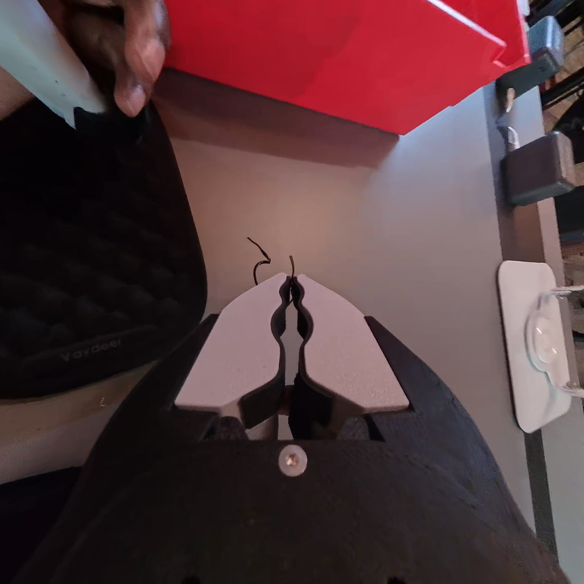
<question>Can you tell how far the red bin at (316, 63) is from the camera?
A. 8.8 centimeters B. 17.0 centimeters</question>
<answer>B</answer>
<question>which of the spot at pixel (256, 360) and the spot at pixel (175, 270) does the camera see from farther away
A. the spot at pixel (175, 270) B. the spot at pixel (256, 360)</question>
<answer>A</answer>
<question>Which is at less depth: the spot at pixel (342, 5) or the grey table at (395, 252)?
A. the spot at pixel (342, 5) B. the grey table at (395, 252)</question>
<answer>A</answer>
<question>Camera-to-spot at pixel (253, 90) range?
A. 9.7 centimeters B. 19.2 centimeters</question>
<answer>B</answer>
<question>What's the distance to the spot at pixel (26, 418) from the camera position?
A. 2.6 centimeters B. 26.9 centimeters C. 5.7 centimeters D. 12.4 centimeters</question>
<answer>D</answer>
